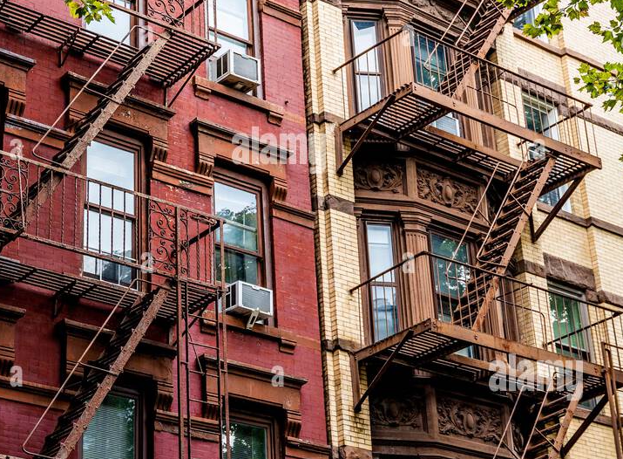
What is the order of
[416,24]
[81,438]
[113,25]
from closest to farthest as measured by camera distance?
[81,438] < [113,25] < [416,24]

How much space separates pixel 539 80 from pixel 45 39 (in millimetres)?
10558

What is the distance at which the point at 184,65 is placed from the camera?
730 inches

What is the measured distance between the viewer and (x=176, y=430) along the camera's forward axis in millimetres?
16815

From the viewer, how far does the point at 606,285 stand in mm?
23255

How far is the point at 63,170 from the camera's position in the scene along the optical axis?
16.0 metres

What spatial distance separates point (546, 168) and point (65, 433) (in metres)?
10.1

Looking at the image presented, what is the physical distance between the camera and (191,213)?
17.4 m

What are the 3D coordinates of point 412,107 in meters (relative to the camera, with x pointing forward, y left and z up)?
(20.09, -1.62, 1.95)

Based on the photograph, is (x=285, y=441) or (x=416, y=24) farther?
(x=416, y=24)

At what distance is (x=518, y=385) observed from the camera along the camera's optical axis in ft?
65.9

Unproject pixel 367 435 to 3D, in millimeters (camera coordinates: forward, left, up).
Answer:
(18536, -819, -3031)

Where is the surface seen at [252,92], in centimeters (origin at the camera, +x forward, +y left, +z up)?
(2000, 95, 219)

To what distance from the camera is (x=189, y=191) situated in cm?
1842

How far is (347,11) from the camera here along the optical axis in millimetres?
22088

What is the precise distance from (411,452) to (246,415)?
274 cm

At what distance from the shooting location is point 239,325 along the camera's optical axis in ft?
58.8

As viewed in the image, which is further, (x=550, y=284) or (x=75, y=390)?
(x=550, y=284)

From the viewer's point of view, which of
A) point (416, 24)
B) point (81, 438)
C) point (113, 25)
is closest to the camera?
point (81, 438)

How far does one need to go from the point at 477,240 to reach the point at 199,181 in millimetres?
5587

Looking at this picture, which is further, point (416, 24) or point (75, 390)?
point (416, 24)

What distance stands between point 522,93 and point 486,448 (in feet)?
24.4

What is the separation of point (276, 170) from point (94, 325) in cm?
444
